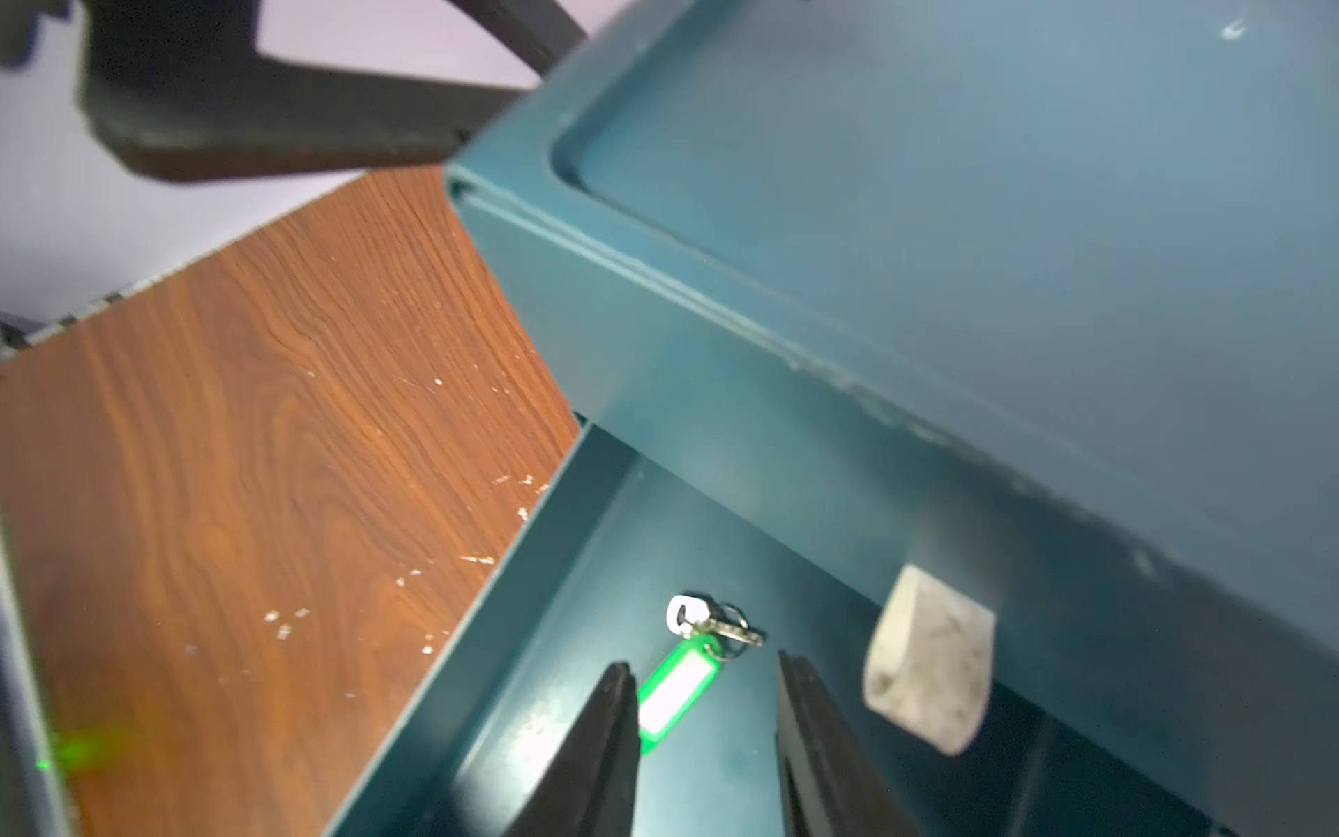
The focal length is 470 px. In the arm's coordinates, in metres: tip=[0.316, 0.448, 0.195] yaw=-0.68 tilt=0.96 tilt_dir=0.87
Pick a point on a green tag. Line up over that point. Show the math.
Green tag: at (677, 689)
Where the gripper would land: (669, 690)
Gap right in the image ≈ 0.004 m
Gap up in the image ≈ 0.000 m
Image right, in the arm's axes = (cos(yaw), sin(yaw)) = (cos(-0.68), sin(-0.68)) = (0.778, -0.629)
Image up, in the arm's axes = (-sin(yaw), cos(yaw)) = (0.629, 0.778)
Move = gap right × image right + gap up × image up = 0.004 × (0.778, -0.629) + 0.000 × (0.629, 0.778) = (0.003, -0.003) m
Target = tip + move = (0.316, 0.448) + (0.003, -0.003) = (0.319, 0.445) m
Distance to move = √(0.003² + (-0.003)²) = 0.004 m
Already lined up (within 0.02 m)? 0.004 < 0.02, so yes
